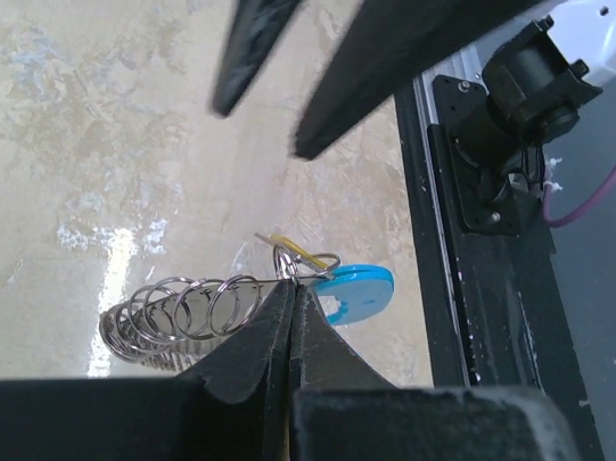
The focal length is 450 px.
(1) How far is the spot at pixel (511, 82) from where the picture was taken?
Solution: 36.8 cm.
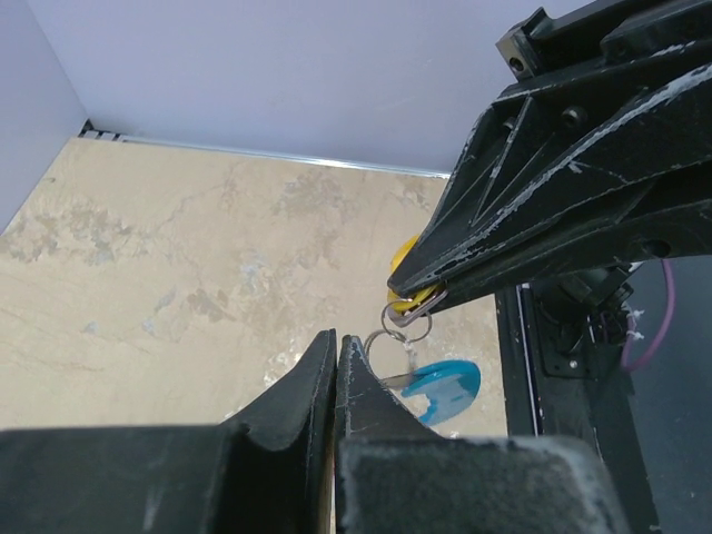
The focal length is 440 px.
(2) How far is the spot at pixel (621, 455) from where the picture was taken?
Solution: 49.2 cm.
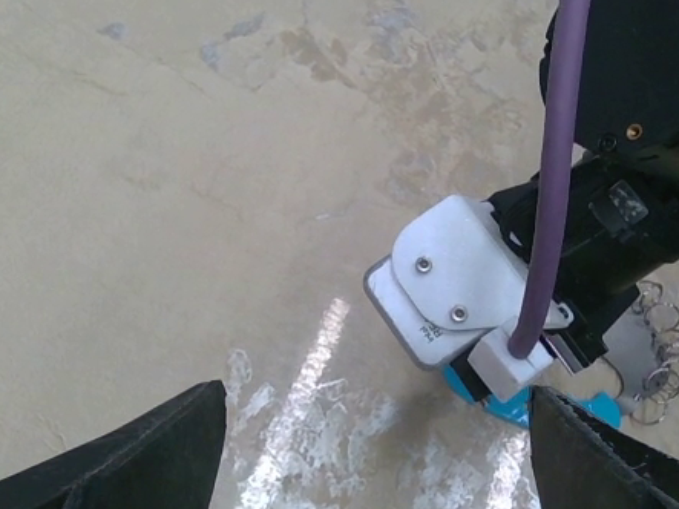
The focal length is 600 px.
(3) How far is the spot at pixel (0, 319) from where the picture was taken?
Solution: 34.7 cm.
